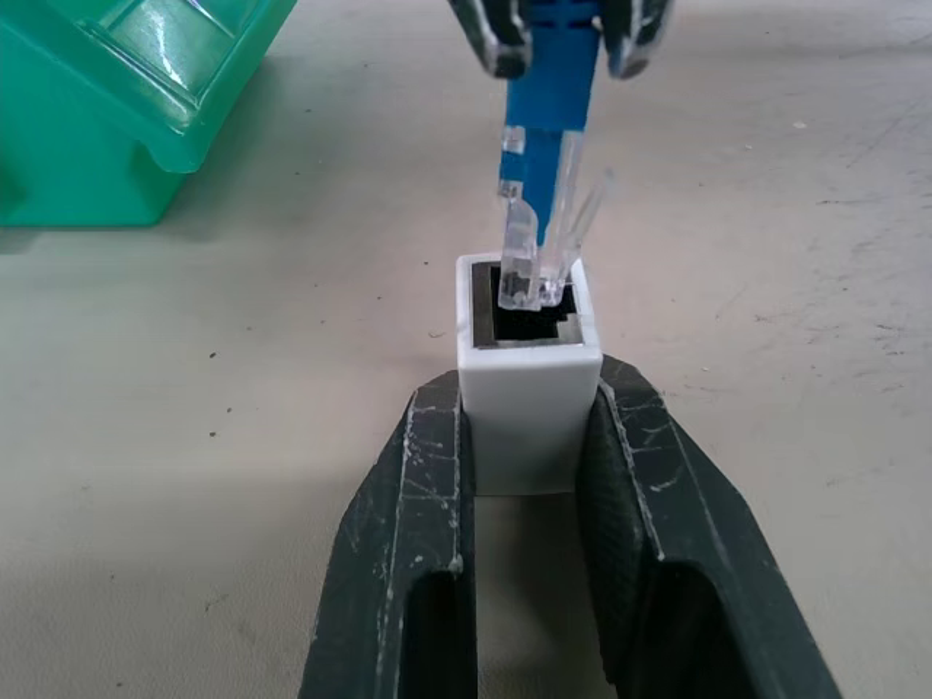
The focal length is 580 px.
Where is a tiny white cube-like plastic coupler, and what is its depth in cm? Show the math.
Position in the image: (529, 364)
Edges: (459, 375), (599, 371)
Size in the image = sqrt((599 - 459)**2 + (375 - 371)**2) = 140 px
Physical size ~ 1.8 cm
Distance = focal length * physical size / size in the image = 580 * 1.8 / 140 = 7.5 cm
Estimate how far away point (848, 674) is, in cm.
7.1
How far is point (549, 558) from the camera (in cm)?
8.2
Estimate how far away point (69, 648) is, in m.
0.080
